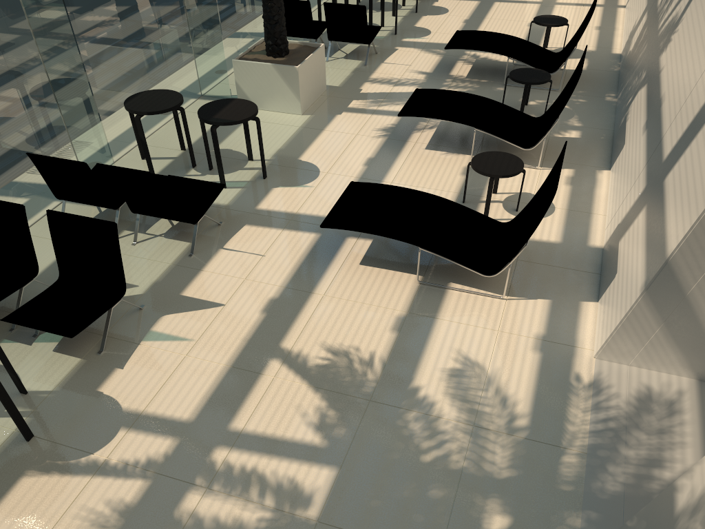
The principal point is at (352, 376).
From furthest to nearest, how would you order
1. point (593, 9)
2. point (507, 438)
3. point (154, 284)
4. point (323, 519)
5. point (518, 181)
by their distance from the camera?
point (593, 9)
point (518, 181)
point (154, 284)
point (507, 438)
point (323, 519)

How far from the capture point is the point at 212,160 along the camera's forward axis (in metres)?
7.62

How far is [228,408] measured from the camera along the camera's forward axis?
4672mm

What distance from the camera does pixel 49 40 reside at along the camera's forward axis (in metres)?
6.05

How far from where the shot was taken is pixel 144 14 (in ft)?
24.7

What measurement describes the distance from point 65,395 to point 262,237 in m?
2.62

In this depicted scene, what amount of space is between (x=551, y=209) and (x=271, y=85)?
14.3 feet

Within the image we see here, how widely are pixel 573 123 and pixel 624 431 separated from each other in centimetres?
550

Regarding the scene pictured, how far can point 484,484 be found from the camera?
13.6 ft

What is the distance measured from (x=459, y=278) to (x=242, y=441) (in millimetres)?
2705

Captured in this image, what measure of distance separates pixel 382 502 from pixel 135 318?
2.93 m

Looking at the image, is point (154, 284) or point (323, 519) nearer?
point (323, 519)

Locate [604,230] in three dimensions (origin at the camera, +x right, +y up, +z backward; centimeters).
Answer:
(268, 155, -636)

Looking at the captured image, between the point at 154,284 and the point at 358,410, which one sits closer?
the point at 358,410

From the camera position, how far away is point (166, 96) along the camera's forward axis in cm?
710

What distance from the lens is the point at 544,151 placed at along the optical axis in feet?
25.1

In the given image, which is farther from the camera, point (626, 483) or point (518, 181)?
point (518, 181)

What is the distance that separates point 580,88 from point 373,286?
585 cm

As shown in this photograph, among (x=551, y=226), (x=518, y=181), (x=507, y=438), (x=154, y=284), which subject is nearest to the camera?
(x=507, y=438)

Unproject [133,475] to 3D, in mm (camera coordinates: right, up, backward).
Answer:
(-1551, -702, -4245)

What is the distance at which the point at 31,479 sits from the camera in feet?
13.9

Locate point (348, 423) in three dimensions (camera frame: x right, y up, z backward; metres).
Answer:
(-0.03, -0.36, -4.56)

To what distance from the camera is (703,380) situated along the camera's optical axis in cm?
480
